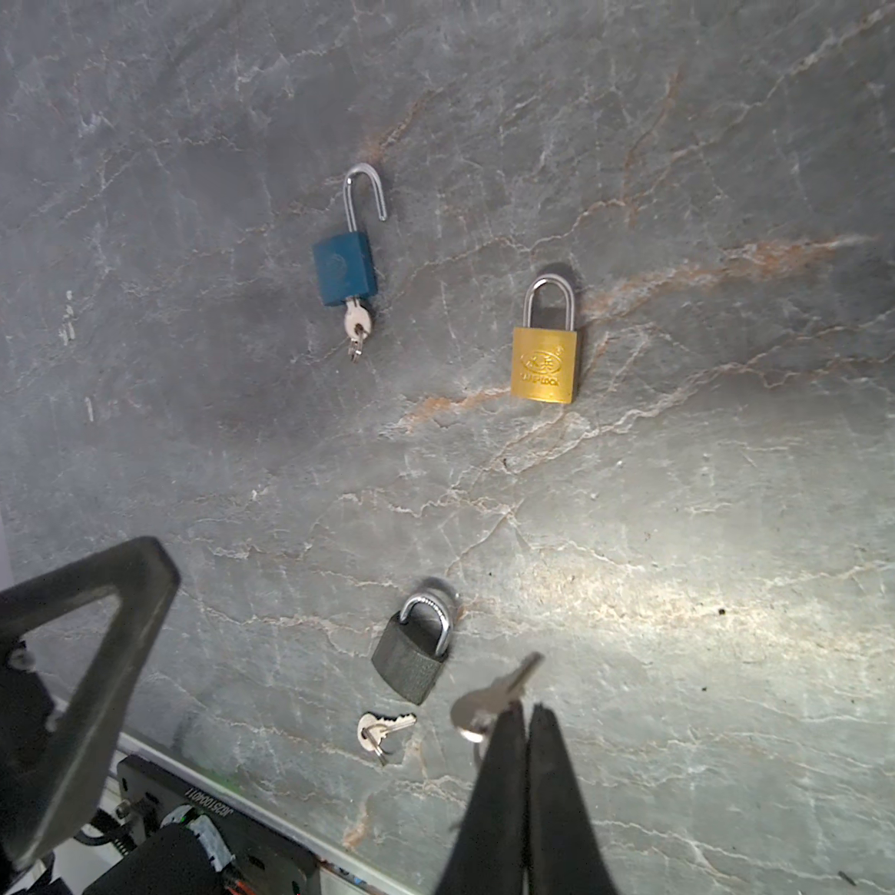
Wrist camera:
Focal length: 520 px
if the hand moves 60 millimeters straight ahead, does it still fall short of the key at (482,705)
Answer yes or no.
yes
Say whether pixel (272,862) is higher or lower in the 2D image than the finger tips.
lower
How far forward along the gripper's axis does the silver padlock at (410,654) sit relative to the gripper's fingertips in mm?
about 108 millimeters
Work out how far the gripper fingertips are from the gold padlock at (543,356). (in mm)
about 122 millimeters
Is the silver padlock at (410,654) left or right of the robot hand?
left
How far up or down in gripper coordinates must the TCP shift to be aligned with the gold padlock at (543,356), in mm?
up 30 millimeters
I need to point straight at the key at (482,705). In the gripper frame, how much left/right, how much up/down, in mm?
left 17 millimeters, down 121 millimeters
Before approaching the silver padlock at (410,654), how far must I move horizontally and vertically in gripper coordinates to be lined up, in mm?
left 49 millimeters, down 98 millimeters
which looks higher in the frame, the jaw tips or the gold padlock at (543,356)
the gold padlock at (543,356)
